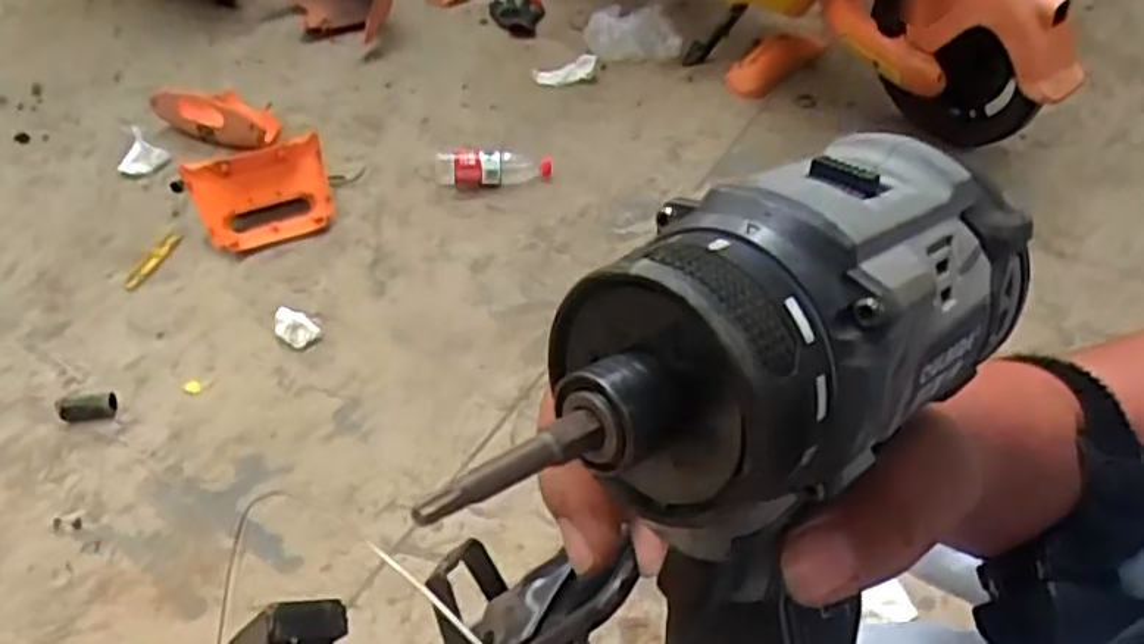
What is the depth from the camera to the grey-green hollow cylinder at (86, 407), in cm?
124.4
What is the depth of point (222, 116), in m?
1.682
